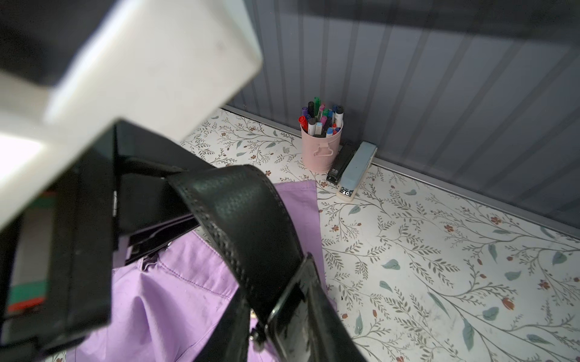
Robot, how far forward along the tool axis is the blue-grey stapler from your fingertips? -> 33.1 centimeters
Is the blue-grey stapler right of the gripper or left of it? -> right
